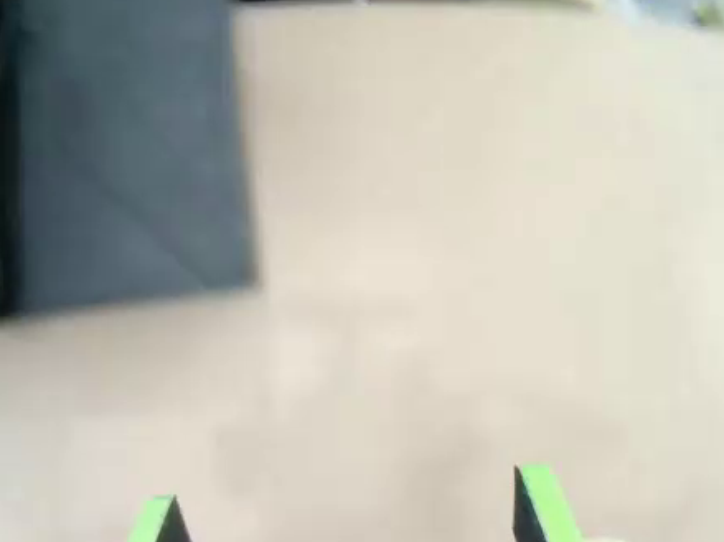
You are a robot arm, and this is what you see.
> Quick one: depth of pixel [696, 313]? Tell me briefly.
About 39.9 centimeters from the camera.
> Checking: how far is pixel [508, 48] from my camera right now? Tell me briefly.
It's about 42.0 centimeters away.
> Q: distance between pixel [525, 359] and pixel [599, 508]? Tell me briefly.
Estimated: 12.0 centimeters.
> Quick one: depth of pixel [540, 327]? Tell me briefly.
It's 38.6 centimeters away.
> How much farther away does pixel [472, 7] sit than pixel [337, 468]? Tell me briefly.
Depth difference is 6.4 centimeters.
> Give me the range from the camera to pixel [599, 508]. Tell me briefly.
It's 37.0 centimeters away.
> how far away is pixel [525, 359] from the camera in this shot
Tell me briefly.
Somewhere near 38.2 centimeters.
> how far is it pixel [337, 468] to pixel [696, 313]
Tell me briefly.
Around 28.5 centimeters, point to point.
